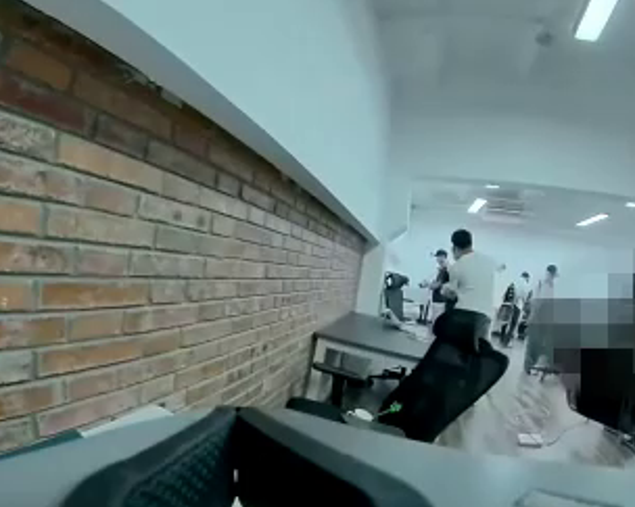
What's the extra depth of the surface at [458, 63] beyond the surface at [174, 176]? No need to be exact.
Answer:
2.2 m.
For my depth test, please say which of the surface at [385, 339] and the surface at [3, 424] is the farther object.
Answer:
The surface at [385, 339].
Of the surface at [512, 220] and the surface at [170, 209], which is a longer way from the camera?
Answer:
The surface at [512, 220].
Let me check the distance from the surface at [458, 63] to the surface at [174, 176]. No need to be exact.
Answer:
3.2 m.
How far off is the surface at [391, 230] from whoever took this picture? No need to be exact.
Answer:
3.0 m.
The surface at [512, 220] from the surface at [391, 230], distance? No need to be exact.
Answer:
3.4 m.
